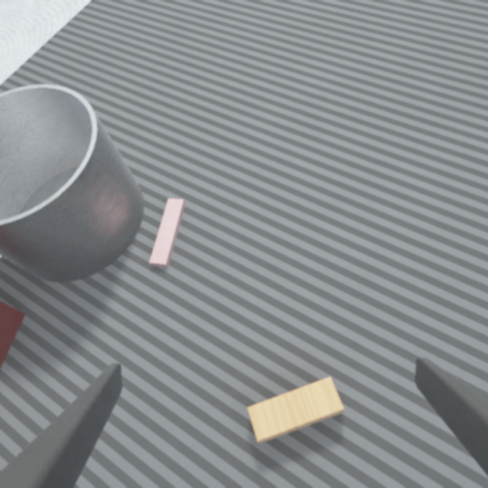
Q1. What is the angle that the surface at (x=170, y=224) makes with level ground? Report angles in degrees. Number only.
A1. 1

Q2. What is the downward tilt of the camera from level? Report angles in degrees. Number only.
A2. 61

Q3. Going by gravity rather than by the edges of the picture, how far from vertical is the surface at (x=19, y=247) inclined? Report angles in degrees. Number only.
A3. 0

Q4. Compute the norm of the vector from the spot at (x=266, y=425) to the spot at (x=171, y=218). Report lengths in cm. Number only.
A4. 19.6

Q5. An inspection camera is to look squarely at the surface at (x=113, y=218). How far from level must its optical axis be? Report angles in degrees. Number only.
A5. 1

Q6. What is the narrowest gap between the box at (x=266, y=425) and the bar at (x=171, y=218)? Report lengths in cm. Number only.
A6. 13.9

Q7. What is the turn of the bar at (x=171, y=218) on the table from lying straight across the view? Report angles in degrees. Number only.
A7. 80

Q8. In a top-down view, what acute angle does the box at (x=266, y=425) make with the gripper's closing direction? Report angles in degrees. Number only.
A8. 17

